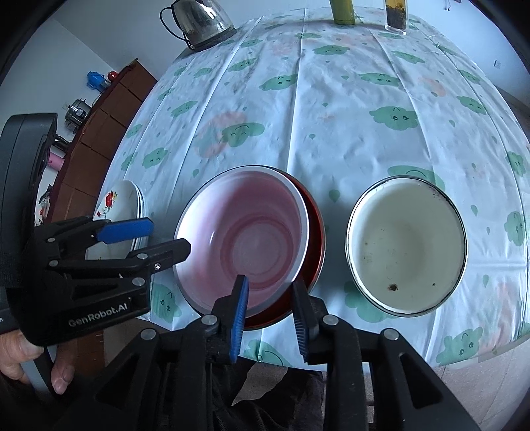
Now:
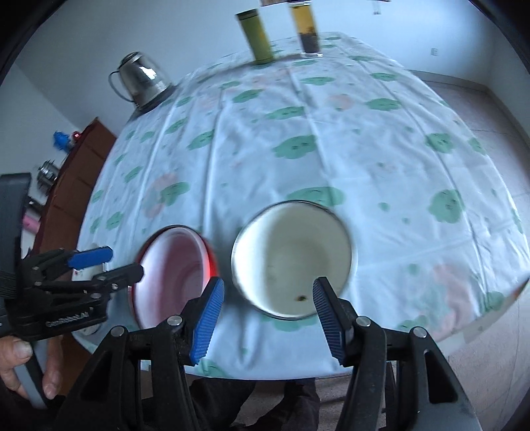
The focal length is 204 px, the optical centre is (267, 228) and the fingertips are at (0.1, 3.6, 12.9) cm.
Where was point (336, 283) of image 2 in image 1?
[441, 280]
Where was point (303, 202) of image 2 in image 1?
[426, 183]
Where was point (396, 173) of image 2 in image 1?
[484, 179]
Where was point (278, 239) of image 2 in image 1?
[383, 215]
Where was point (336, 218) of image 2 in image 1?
[455, 211]
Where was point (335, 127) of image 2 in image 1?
[432, 110]
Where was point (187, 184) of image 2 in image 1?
[261, 126]
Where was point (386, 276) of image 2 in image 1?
[466, 281]
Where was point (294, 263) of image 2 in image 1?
[394, 247]
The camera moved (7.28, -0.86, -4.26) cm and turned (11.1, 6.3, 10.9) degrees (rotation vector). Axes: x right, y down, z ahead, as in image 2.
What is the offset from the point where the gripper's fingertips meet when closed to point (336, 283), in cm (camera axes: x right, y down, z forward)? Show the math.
Match in image 1: (441, 280)
Lens distortion: too large to triangulate
Depth by eye ≈ 16.4 cm
Right of the camera ≈ 6.0 cm
Down from the camera ≈ 4.7 cm
From the fingertips = (right, down, depth) - fingertips = (6.0, 4.7, 16.4) - (0.1, 3.6, 12.9) = (5.9, 1.1, 3.5) cm
Would closing now pinch that exact spot? no
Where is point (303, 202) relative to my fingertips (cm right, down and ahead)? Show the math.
Match in image 1: (426, 183)
Lens distortion: too large to triangulate
Depth by eye ≈ 18.4 cm
Right of the camera = (x - centre x) × depth / focal length = (303 - 267) × 18.4 / 204 = 3.2 cm
Down from the camera = (y - centre y) × depth / focal length = (202 - 228) × 18.4 / 204 = -2.3 cm
From the fingertips = (right, down, depth) - fingertips = (3.2, -2.3, 18.4) - (0.1, 3.6, 12.9) = (3.1, -5.9, 5.5) cm
Would closing now pinch that exact spot? no
